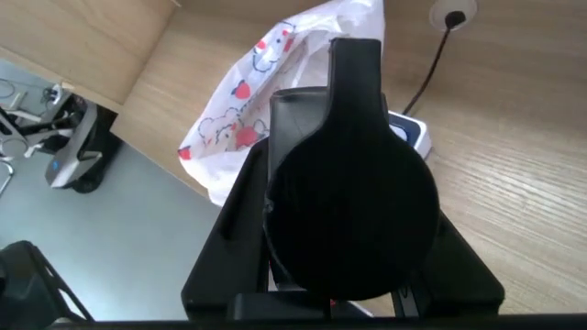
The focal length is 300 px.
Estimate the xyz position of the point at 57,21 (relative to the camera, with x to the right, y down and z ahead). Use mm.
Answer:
(-439, -265, 554)

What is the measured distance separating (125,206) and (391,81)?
1609 millimetres

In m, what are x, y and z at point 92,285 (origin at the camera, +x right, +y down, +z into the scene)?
(-1.016, 0.612, 1.504)

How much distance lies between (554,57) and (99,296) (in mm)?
1844

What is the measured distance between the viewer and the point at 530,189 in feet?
1.03

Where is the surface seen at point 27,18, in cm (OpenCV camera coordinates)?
(-46.7, -25.5, 52.6)

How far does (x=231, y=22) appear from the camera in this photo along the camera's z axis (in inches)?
23.71

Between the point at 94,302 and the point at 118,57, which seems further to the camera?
the point at 94,302

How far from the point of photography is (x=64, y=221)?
5.765ft

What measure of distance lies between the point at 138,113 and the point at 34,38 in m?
0.21

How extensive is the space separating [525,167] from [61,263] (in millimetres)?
2094

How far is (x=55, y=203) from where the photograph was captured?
1856 mm

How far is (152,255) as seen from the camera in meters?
1.42

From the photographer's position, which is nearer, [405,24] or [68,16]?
[405,24]

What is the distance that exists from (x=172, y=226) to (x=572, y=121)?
1.46 metres

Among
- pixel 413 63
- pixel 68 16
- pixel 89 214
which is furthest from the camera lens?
pixel 89 214

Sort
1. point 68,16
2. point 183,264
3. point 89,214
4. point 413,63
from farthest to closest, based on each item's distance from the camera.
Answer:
point 89,214
point 183,264
point 68,16
point 413,63

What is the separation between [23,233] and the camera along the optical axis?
6.174 ft

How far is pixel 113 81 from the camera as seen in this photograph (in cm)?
66.7

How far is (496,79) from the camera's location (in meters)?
0.36

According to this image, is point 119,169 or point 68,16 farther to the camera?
point 119,169

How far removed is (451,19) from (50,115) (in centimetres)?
194.9

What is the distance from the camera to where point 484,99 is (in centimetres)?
35.8
